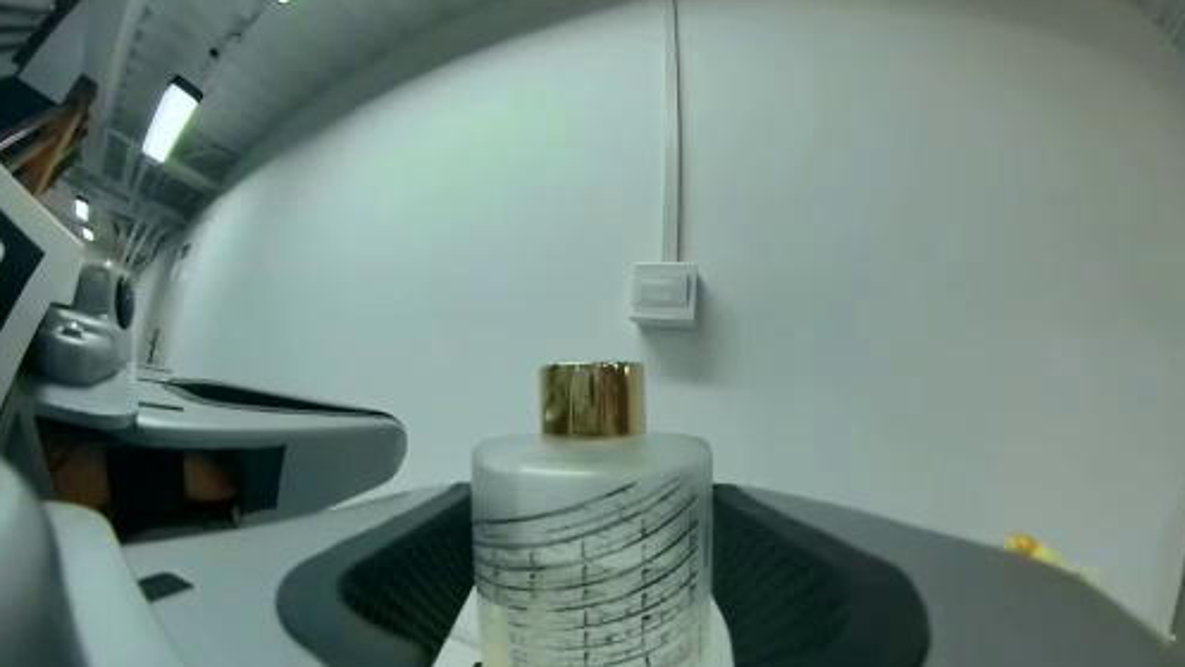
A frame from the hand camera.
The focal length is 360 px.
Judging by the image, how wide do you think the switch box is (inches)?
=> roughly 3.5 inches
If I'm looking through this camera, how far away is the bottle (inches)?
=> roughly 2.5 inches
